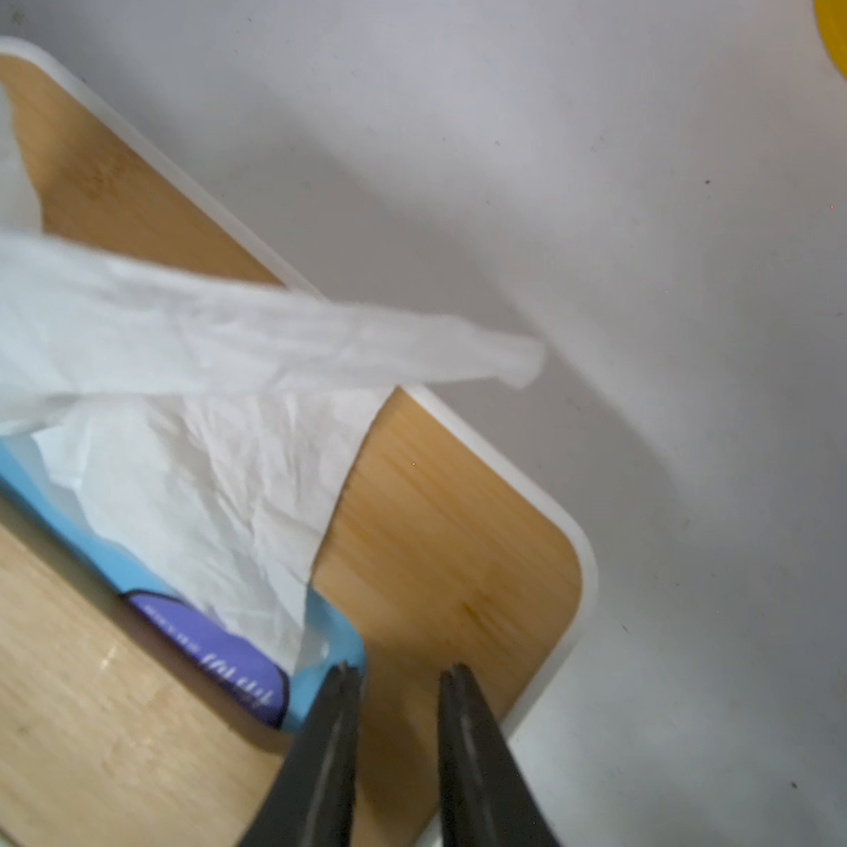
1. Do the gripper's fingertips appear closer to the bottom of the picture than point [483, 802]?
No.
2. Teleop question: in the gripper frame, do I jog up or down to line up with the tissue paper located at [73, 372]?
Go up.
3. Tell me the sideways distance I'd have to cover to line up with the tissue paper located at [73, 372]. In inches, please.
2.2 in left, approximately.
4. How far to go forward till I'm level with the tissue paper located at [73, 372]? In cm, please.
Roughly 1.4 cm.
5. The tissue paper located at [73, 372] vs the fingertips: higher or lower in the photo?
In the photo, the tissue paper located at [73, 372] appears higher than the fingertips.
